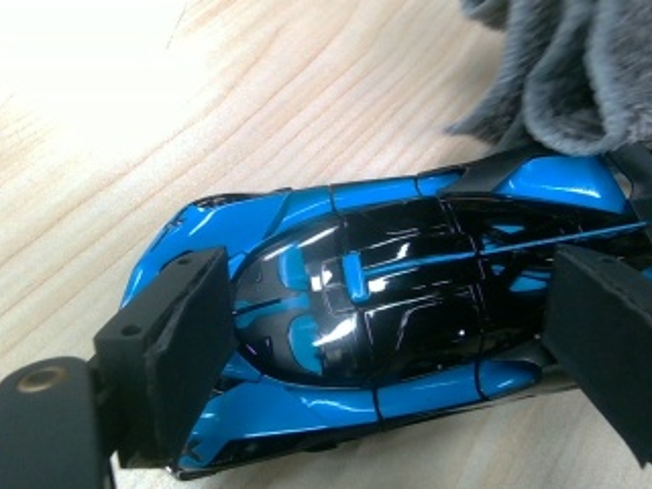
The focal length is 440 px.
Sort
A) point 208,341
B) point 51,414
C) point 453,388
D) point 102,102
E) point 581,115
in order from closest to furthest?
point 51,414, point 208,341, point 453,388, point 581,115, point 102,102

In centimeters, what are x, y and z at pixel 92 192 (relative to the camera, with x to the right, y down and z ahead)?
(-7.8, -1.7, 15.0)

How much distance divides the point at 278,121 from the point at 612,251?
0.115 metres

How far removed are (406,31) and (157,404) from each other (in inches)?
6.83

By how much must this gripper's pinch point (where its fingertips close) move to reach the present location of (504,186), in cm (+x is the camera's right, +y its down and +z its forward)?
(3.4, -2.3, 0.5)

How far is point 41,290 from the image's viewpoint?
136 mm

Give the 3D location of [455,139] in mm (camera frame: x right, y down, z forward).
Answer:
(47, -38, 159)

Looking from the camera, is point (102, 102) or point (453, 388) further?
point (102, 102)

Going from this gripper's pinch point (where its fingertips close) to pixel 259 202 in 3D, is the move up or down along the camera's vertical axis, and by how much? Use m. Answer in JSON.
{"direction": "up", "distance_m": 0.019}

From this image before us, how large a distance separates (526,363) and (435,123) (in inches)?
3.78

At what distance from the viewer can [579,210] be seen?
0.374 ft

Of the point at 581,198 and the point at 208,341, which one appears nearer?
the point at 208,341

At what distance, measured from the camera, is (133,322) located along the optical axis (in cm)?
6.5

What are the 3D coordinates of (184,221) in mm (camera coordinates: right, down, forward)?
(-34, -6, 107)

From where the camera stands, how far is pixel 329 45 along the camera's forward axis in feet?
0.588

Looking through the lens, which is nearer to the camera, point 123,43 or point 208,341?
point 208,341

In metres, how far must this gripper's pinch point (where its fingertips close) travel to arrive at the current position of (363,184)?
0.028

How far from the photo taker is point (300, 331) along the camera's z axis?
10.4 centimetres

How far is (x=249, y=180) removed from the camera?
5.99 inches

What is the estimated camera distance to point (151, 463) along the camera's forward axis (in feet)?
0.214

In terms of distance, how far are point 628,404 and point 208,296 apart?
71 millimetres

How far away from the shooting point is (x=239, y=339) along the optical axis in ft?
0.351

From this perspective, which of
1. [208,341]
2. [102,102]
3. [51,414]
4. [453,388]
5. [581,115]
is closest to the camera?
[51,414]

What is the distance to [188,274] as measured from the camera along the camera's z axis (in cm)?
7.9

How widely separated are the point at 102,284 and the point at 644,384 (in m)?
0.137

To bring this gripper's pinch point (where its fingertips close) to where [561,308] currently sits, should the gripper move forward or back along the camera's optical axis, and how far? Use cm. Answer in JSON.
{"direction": "back", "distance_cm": 3.1}

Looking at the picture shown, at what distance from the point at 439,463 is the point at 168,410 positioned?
0.079 m
